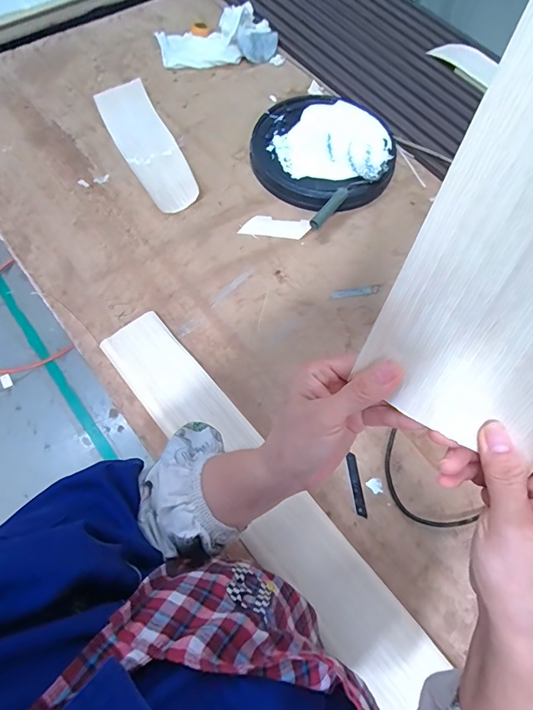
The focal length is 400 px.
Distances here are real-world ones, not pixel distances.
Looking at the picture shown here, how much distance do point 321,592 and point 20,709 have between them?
448 mm

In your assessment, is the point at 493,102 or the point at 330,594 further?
the point at 330,594

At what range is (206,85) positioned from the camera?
3.190 feet

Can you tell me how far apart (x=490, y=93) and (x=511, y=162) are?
33 mm

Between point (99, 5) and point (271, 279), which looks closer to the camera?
point (271, 279)

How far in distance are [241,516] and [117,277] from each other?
22.98 inches

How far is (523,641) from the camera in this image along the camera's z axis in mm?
205

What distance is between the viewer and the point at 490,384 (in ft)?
0.755

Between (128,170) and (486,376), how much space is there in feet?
2.817

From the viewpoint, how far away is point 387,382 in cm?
24.5

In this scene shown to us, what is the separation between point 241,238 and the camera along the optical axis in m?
0.799

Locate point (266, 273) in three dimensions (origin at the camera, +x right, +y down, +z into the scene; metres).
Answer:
(-0.001, -0.160, 0.774)

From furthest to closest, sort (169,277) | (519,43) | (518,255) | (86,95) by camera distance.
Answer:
(86,95) → (169,277) → (518,255) → (519,43)

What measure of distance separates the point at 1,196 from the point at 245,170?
510 millimetres

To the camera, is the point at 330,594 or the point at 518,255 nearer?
the point at 518,255

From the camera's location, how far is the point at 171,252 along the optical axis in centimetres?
78.2

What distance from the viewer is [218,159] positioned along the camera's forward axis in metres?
0.887

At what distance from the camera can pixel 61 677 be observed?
0.611ft

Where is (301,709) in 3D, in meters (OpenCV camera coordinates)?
(0.021, 0.213, 0.237)

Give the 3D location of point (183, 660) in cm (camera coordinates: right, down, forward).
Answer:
(-4.5, 16.4, 21.2)

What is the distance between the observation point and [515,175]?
19.2cm

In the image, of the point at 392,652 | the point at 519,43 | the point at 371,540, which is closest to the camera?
the point at 519,43

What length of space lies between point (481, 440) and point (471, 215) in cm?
12.8
